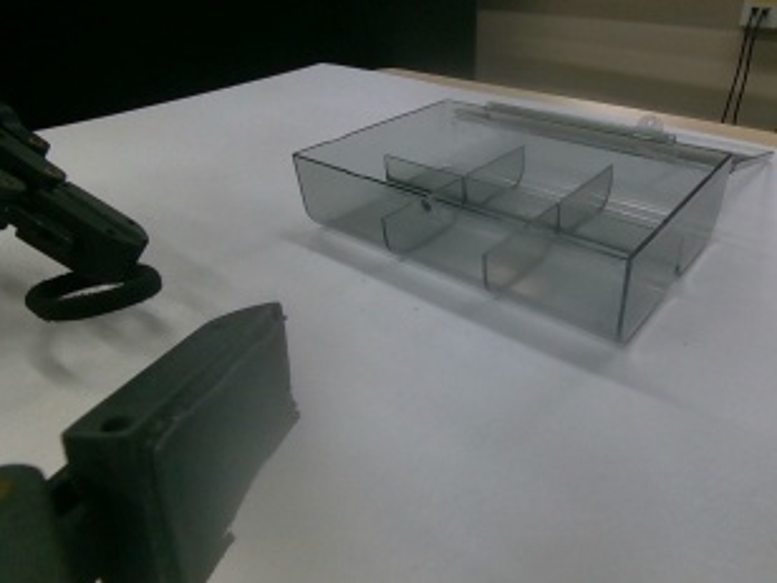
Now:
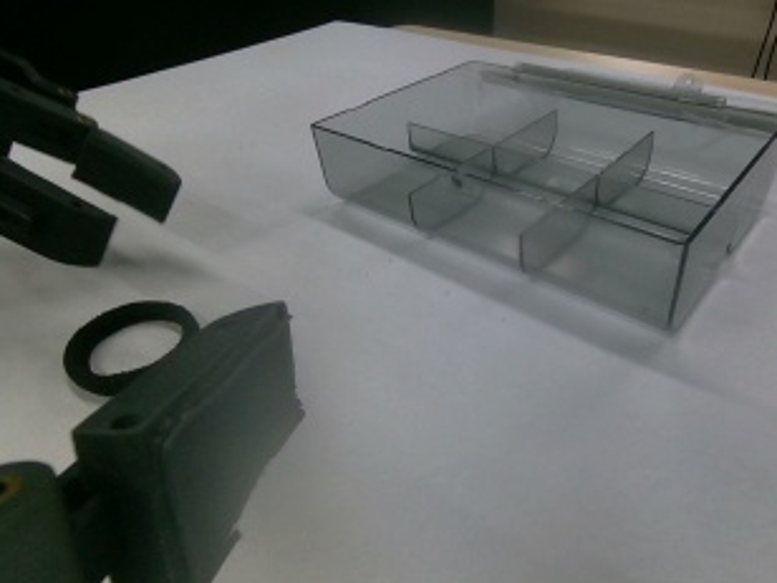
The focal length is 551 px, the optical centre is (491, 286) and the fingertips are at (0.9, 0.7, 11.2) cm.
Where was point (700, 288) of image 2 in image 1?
[649, 305]
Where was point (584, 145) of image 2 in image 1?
[550, 177]
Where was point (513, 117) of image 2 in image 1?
[484, 152]
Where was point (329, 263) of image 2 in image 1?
[306, 283]
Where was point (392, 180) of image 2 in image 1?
[368, 207]
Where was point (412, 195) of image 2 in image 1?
[385, 219]
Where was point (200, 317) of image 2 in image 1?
[182, 333]
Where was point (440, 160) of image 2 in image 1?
[415, 189]
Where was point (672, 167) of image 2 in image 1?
[630, 198]
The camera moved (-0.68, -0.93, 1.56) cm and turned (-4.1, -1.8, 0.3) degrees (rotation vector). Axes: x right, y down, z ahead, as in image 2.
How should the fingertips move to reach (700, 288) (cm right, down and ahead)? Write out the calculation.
Same point in image 1: (649, 305)
Lens distortion: small
With the camera's turn undone = (649, 305) rotated by (4.1, 1.8, -0.3) degrees = (668, 265)
Shift in x = 668 - 700 = -32 px
Pixels from centre = 668 - 491 = 177 px
Depth = (focal length * move right - pixels from centre * move ahead) / shift = (551 * (-0.68) - 177 * 1.56) / (-32) = (-374.68 - 276.12) / (-32) = -650.8 / (-32) = 20.3 cm
Right of the camera = (x - centre x) * depth / focal length = (700 - 491) * 20.3 / 551 = 7.7 cm
Down from the camera = (y - centre y) * depth / focal length = (288 - 286) * 20.3 / 551 = 0.1 cm
Offset = (right, down, depth) - fingertips = (7.7, 0.1, 20.3) - (0.9, 0.7, 11.2) = (6.8, -0.6, 9.1) cm
Would closing now pinch that exact spot? no
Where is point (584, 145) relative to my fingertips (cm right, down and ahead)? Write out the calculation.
Same point in image 1: (550, 177)
Lens distortion: small
With the camera's turn undone = (550, 177) rotated by (4.1, 1.8, -0.3) degrees = (568, 134)
Shift in x = 568 - 584 = -16 px
Pixels from centre = 568 - 491 = 77 px
Depth = (focal length * move right - pixels from centre * move ahead) / shift = (551 * (-0.68) - 77 * 1.56) / (-16) = (-374.68 - 120.12) / (-16) = -494.8 / (-16) = 30.9 cm
Right of the camera = (x - centre x) * depth / focal length = (584 - 491) * 30.9 / 551 = 5.2 cm
Down from the camera = (y - centre y) * depth / focal length = (145 - 286) * 30.9 / 551 = -7.9 cm
Offset = (right, down, depth) - fingertips = (5.2, -7.9, 30.9) - (0.9, 0.7, 11.2) = (4.3, -8.6, 19.7) cm
Would closing now pinch that exact spot? no
